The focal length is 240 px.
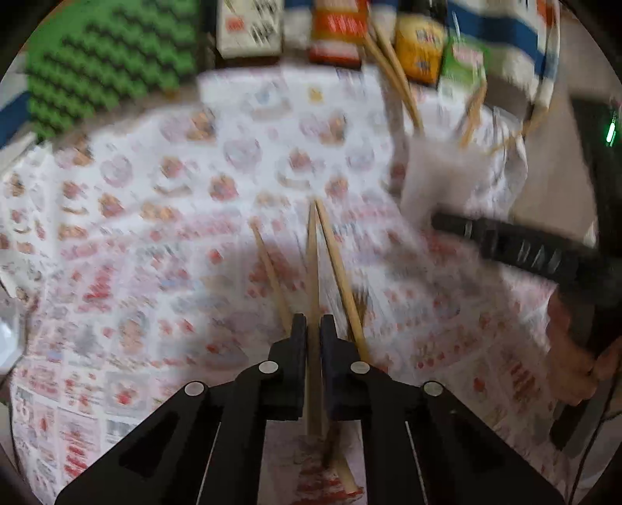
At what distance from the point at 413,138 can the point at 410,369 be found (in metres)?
0.218

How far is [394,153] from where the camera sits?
26.1 centimetres

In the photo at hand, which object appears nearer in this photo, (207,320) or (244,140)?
(207,320)

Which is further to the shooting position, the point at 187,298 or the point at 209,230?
the point at 209,230

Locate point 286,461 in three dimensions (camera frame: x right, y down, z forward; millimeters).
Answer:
(-13, 112, 97)

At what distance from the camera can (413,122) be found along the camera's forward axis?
0.673 feet

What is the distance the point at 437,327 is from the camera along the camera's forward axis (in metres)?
0.164

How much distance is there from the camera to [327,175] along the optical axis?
0.262 metres

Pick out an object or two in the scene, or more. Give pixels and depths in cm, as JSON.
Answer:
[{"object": "printed cloth", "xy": [163, 217], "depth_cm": 22.9}]

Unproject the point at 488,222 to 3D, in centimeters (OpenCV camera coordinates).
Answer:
(9.6, -2.0, 10.1)

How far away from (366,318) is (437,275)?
9.2cm

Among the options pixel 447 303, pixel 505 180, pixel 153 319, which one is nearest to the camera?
pixel 153 319

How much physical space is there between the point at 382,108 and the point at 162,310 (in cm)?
28.5

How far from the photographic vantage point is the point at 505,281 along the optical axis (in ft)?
0.665

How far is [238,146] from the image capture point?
204 millimetres

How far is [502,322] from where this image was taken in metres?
0.166

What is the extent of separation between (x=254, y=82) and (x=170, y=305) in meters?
0.200

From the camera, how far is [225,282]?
183 millimetres
